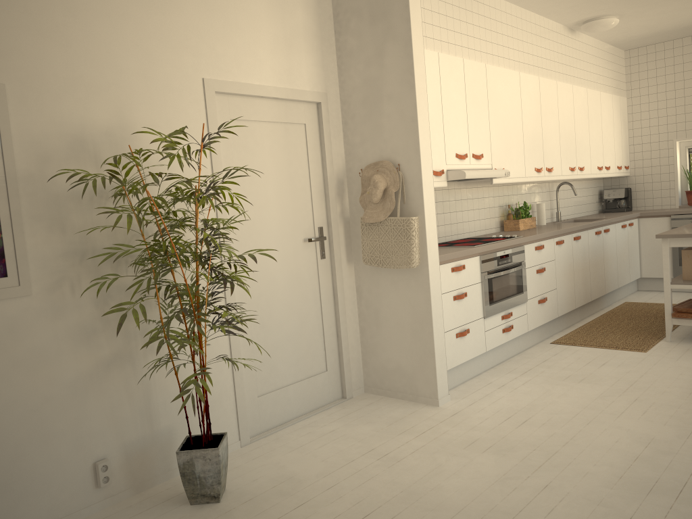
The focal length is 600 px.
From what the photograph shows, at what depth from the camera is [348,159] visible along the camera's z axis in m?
4.00

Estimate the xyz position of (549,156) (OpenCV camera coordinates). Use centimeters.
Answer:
(193, -93, 568)

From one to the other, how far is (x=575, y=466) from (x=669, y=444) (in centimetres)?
54

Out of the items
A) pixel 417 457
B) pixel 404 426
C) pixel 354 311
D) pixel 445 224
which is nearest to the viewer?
pixel 417 457

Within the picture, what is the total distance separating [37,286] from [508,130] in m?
3.86

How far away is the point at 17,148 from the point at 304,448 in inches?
80.1

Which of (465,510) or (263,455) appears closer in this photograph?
(465,510)

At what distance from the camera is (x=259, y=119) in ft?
11.5

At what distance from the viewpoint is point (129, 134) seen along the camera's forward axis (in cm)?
288

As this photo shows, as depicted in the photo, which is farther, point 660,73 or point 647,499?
point 660,73

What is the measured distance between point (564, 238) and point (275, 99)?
3063 mm

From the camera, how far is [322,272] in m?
3.89

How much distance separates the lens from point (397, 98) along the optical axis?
3683mm

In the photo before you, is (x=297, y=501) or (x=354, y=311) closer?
(x=297, y=501)

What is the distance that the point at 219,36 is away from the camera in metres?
3.27

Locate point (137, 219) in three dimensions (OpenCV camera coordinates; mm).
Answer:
(-839, -144, 2413)

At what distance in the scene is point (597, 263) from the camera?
5.96 m

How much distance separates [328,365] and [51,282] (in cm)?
187

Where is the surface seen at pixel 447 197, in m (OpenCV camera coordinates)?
(0.84, -0.47, 4.95)

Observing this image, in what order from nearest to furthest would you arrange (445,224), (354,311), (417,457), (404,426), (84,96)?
(84,96)
(417,457)
(404,426)
(354,311)
(445,224)

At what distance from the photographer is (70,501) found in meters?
2.65

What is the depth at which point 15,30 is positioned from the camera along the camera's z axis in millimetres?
2503

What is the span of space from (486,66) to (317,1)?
1.62m
